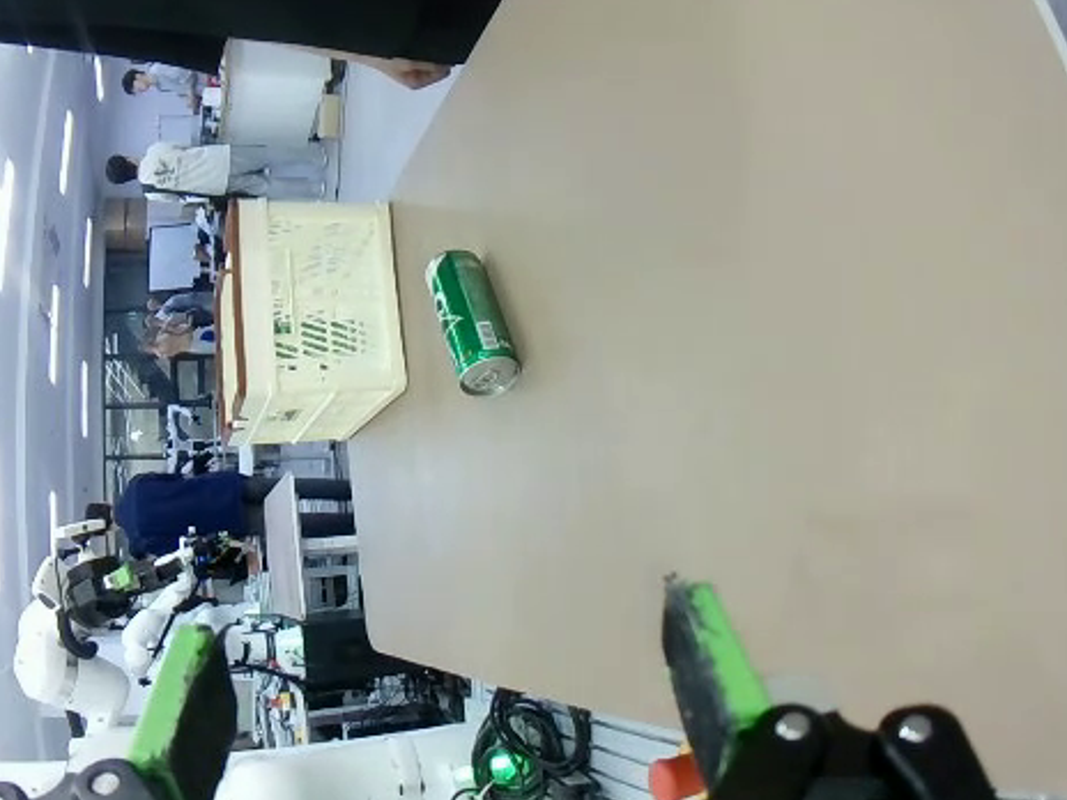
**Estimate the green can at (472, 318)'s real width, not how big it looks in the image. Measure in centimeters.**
5.1 centimeters

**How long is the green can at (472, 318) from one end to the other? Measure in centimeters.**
12.9 centimeters

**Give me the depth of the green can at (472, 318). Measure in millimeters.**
670 millimeters

